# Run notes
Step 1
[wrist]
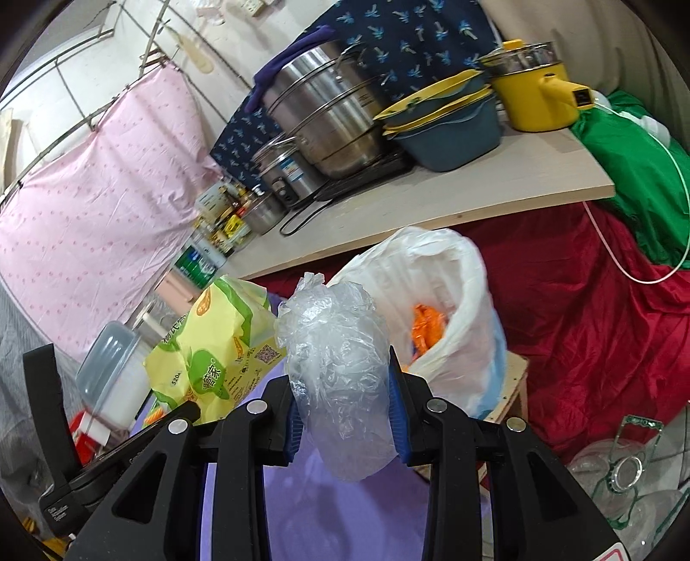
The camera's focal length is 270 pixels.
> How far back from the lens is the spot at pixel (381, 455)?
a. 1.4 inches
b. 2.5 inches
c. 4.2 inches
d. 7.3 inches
c.
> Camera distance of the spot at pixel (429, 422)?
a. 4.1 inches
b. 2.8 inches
b.
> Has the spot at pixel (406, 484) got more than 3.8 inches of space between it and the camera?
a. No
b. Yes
b.
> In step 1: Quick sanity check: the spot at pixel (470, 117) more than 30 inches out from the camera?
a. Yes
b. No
b.
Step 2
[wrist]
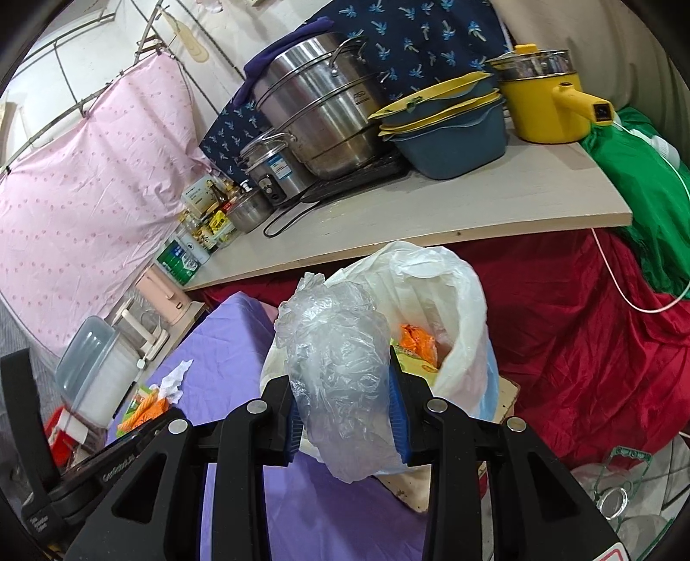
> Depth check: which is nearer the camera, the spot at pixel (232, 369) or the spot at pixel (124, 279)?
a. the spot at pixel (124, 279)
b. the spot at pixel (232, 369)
b.
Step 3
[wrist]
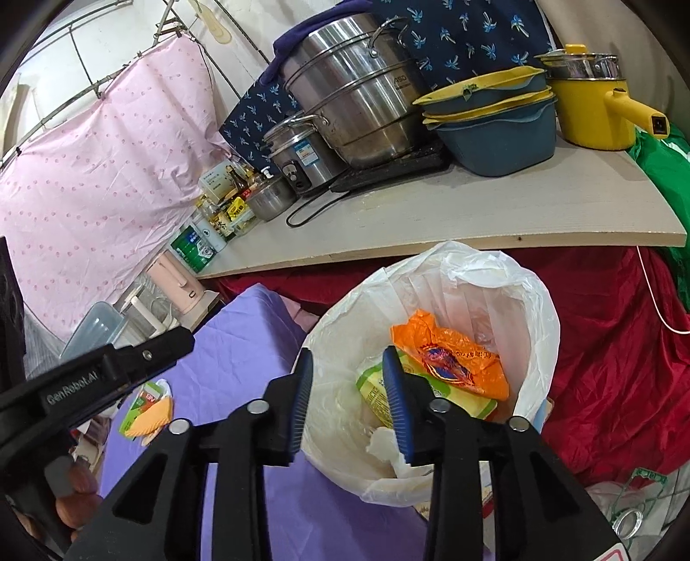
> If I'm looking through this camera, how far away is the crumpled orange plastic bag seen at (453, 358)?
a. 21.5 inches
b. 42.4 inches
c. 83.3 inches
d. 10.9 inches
d.
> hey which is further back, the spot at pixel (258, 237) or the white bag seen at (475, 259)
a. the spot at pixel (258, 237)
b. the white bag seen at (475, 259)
a.
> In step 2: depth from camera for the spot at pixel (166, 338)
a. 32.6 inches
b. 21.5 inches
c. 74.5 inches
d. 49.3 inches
a.
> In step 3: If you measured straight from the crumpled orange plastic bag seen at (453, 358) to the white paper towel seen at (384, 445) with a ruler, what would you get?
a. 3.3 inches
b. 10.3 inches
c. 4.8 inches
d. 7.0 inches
c.
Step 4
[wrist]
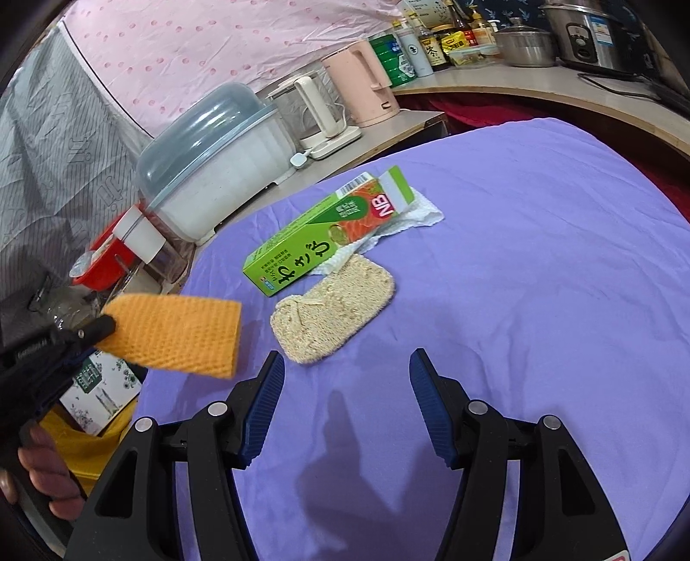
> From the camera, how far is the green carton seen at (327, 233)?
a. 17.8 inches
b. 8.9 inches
b.
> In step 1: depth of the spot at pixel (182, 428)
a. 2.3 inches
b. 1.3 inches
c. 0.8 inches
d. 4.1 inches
a.
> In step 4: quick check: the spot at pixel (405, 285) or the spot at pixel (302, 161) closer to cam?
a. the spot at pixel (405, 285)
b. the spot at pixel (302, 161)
a.
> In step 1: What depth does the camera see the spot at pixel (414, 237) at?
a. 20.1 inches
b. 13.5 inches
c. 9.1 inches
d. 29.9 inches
b.
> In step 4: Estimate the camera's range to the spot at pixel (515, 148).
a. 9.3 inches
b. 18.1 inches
a.
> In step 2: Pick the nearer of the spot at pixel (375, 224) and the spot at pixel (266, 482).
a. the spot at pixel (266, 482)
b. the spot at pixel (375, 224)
a.
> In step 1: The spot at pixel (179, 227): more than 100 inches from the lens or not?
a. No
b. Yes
a.
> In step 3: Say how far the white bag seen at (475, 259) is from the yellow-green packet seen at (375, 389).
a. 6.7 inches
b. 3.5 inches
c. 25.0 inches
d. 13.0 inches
a.
